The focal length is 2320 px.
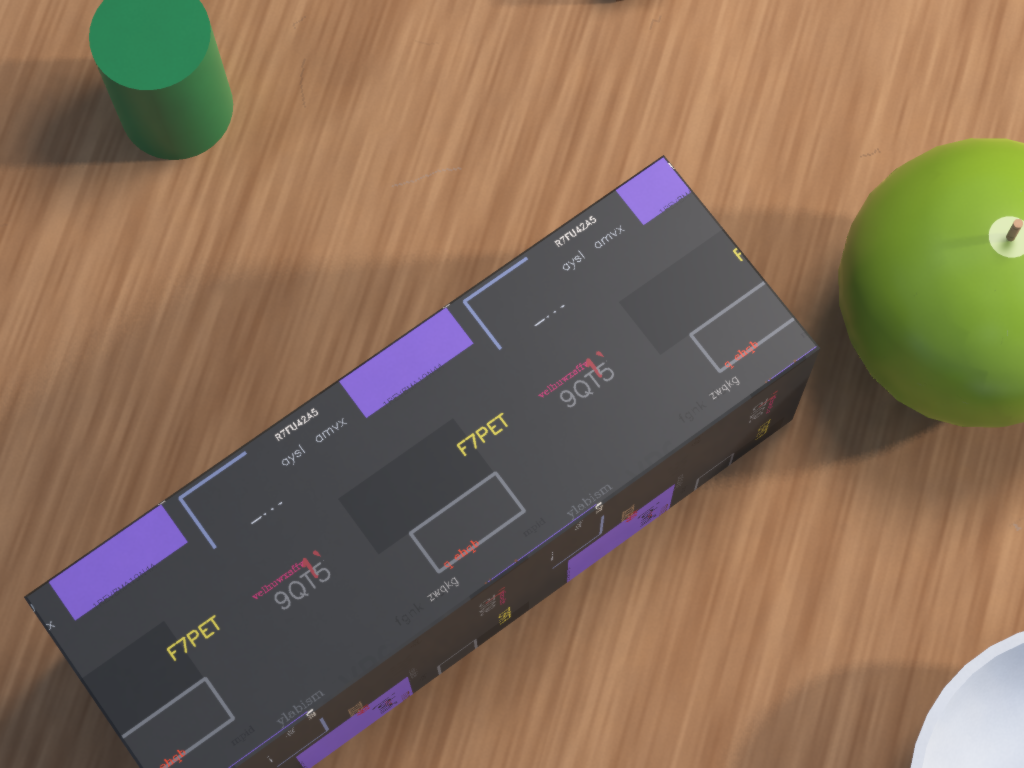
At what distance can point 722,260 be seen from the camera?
620 mm

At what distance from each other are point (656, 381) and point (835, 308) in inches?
3.97

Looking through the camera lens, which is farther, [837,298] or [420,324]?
[837,298]

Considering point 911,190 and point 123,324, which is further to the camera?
point 123,324

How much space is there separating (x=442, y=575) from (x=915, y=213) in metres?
0.161

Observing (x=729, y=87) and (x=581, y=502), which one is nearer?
(x=581, y=502)

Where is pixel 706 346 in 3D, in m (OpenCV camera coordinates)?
(0.051, -0.010, 0.613)

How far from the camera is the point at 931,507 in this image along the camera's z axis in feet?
2.206

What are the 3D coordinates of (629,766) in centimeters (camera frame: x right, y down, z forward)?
(3.3, 10.7, 65.1)

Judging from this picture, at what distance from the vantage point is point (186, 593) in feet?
1.953

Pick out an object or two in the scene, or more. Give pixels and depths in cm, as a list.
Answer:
- box [434,490]: 60.3 cm

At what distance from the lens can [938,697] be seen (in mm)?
629

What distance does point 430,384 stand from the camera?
61.1 centimetres

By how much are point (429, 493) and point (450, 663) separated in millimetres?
73

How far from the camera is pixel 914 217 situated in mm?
626

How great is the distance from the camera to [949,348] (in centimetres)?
62.1

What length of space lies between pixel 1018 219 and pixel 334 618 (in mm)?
206

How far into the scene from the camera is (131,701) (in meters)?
0.587
